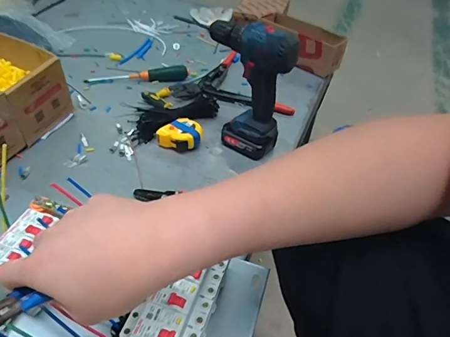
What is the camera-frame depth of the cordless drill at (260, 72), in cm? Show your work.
Edge pixels: (253, 21), (253, 160)
True size across the line of sight ≈ 24.4 cm
Size in the image = 160 − 21 = 139 px
Focal length ≈ 380 px
Distance = focal length × true size / size in the image = 380 × 24.4 / 139 = 66.7 cm
